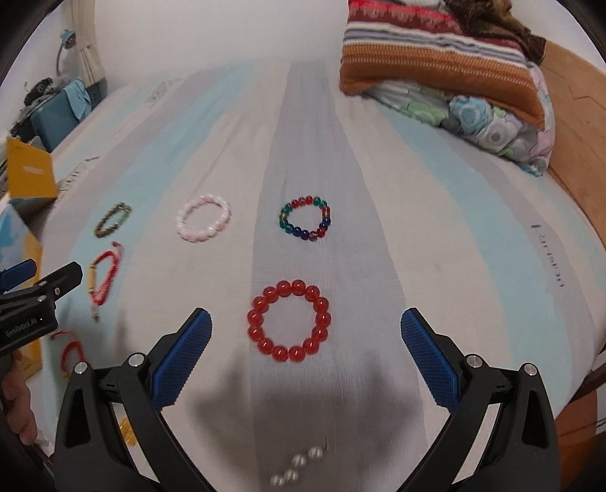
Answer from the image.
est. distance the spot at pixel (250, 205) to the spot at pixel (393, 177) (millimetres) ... 229
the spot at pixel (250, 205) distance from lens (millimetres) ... 281
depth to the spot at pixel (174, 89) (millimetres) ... 649
